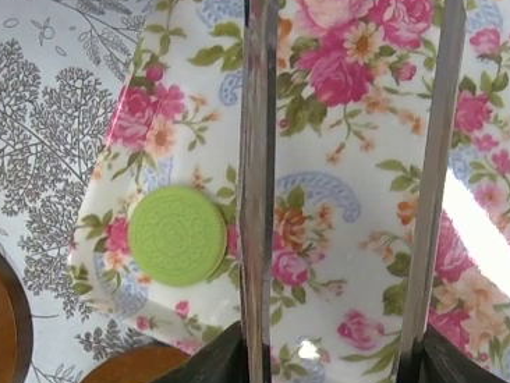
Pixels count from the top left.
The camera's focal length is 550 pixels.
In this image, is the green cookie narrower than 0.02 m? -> No
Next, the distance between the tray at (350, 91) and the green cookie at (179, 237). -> Around 0.099 m, point to point.
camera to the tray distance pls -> About 0.234 m.
